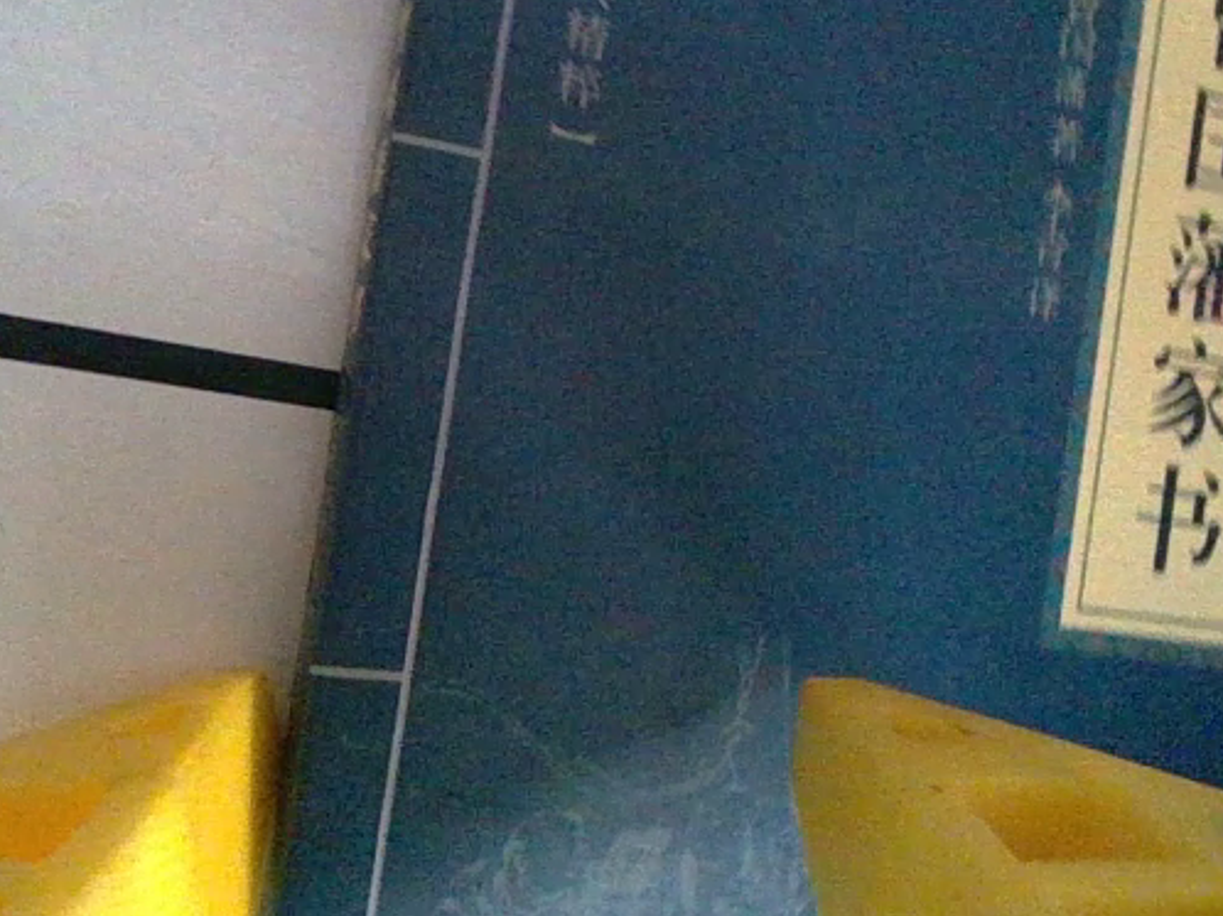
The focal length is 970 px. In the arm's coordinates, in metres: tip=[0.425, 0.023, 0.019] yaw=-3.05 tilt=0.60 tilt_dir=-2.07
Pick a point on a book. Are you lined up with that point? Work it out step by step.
Book: at (769, 268)
Going straight down, the gripper lands at: (527, 720)
Error right in the image ≈ 0.025 m
Error up in the image ≈ 0.045 m
Image right, in the arm's axes = (cos(yaw), sin(yaw)) = (cos(-3.05), sin(-3.05)) = (-0.996, -0.091)
Image up, in the arm's axes = (-sin(yaw), cos(yaw)) = (0.091, -0.996)
Move = error right × image right + error up × image up = 0.025 × (-0.996, -0.091) + 0.045 × (0.091, -0.996) = (-0.021, -0.047) m
Target = tip + move = (0.425, 0.023) + (-0.021, -0.047) = (0.404, -0.024) m
Distance to move = √((-0.021)² + (-0.047)²) = 0.051 m
Lined up (within 0.02 m)? 0.051 ≥ 0.02, so no
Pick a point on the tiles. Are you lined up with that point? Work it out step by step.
Tiles: at (33, 97)
Going straight down, the gripper lands at: (527, 720)
Error right in the image ≈ -0.046 m
Error up in the image ≈ 0.058 m
Image right, in the arm's axes = (cos(yaw), sin(yaw)) = (cos(-3.05), sin(-3.05)) = (-0.996, -0.091)
Image up, in the arm's axes = (-sin(yaw), cos(yaw)) = (0.091, -0.996)
Move = error right × image right + error up × image up = -0.046 × (-0.996, -0.091) + 0.058 × (0.091, -0.996) = (0.051, -0.054) m
Target = tip + move = (0.425, 0.023) + (0.051, -0.054) = (0.476, -0.031) m
Distance to move = √(0.051² + (-0.054)²) = 0.074 m
Lined up (within 0.02 m)? 0.074 ≥ 0.02, so no
